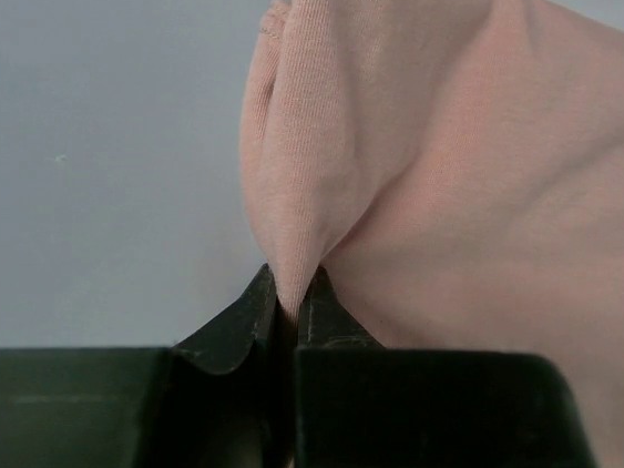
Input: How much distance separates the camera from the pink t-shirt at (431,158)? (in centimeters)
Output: 14.7
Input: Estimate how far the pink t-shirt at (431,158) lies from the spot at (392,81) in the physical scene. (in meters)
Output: 0.031
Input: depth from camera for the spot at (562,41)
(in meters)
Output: 0.146
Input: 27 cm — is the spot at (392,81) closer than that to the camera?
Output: yes
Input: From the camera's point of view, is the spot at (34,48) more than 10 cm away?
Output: yes
